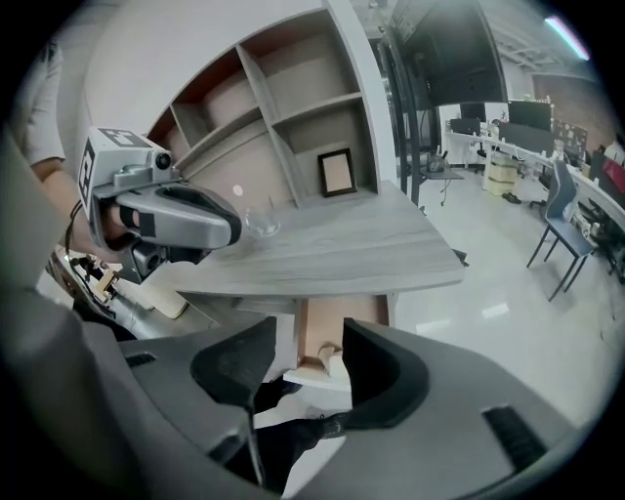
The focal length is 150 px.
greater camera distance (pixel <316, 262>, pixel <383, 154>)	pixel <383, 154>
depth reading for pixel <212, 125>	41.1 centimetres
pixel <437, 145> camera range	63.3 centimetres
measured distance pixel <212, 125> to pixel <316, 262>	67.1 centimetres
